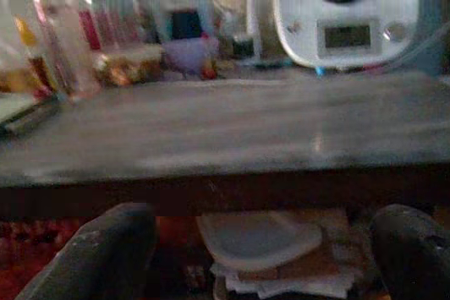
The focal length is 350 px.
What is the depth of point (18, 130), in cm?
52.1
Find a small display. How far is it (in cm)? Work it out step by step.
Position in the image: (339, 37)
Edge pixels: (325, 38), (370, 36)
Apparent span = sqrt((370 - 325)^2 + (38 - 36)^2) = 45 px
Actual span ≈ 8.7 cm
Depth = focal length * actual span / apparent span = 350 * 8.7 / 45 = 67.7 cm
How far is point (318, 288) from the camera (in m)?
0.823
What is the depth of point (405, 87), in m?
0.578
